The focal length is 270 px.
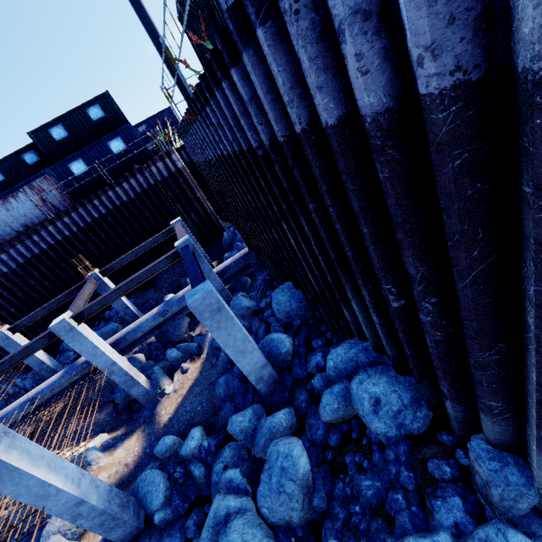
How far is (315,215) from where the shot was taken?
361 centimetres

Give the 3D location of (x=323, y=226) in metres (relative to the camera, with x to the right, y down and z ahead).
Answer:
(0.71, -0.60, 3.67)

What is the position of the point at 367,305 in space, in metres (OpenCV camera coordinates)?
(1.40, 0.49, 3.90)

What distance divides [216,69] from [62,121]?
2181 cm

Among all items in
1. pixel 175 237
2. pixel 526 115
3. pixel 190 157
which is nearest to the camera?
pixel 526 115

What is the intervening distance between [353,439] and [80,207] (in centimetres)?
1886

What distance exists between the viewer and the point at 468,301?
6.81 feet

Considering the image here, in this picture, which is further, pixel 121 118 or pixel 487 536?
pixel 121 118

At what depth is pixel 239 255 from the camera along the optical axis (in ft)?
43.2

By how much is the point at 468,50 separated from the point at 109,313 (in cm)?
2169

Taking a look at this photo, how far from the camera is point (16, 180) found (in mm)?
20688

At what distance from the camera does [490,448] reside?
3.18 m

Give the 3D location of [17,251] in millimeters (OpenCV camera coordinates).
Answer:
(-15107, -1135, 16141)

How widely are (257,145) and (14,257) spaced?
1942 centimetres

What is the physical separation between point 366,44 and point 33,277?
854 inches

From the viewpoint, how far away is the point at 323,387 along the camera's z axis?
5832 millimetres

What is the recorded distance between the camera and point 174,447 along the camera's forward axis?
7.67 metres

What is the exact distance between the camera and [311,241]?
439 centimetres

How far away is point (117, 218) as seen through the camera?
685 inches

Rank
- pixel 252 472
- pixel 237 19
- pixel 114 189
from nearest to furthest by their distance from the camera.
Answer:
pixel 237 19 < pixel 252 472 < pixel 114 189

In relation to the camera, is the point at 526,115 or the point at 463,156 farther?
the point at 463,156

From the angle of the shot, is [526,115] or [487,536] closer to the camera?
[526,115]

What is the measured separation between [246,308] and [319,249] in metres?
6.02
